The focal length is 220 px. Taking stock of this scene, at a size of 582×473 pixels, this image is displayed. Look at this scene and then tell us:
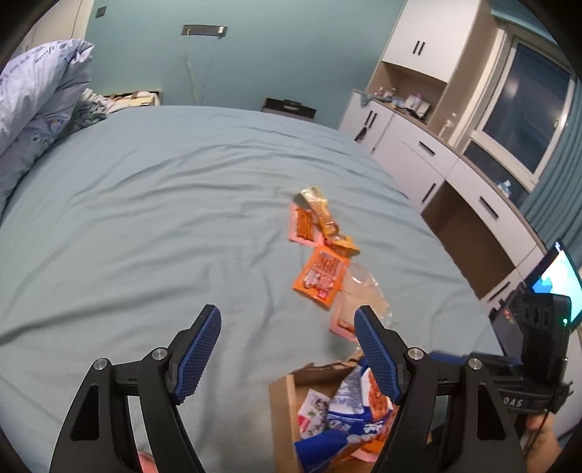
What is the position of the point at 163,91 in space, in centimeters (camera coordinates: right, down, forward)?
(-90.1, -112.3, 113.6)

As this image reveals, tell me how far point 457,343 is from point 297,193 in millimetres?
478

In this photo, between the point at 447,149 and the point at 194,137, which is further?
the point at 447,149

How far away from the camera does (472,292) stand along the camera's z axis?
1.540 ft

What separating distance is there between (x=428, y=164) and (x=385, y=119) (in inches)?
19.99

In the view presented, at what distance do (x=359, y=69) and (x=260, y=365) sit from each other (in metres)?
2.115

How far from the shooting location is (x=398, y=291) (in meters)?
0.380

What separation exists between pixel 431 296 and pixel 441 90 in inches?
68.66

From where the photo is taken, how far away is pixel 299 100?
4.975ft

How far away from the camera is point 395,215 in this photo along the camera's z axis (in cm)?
57.4

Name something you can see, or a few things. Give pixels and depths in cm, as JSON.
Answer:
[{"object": "box", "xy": [287, 400], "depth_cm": 16.7}, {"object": "bed", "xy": [182, 204], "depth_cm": 36.4}]

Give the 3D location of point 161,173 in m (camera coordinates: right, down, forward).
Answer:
(-0.268, -0.154, 0.402)

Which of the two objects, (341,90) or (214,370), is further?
(341,90)

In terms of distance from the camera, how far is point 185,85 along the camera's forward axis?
117.2 cm

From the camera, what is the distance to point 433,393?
5.0cm

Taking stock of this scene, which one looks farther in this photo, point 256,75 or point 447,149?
point 256,75

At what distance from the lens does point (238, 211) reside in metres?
0.395

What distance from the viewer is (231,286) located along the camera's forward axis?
0.963ft
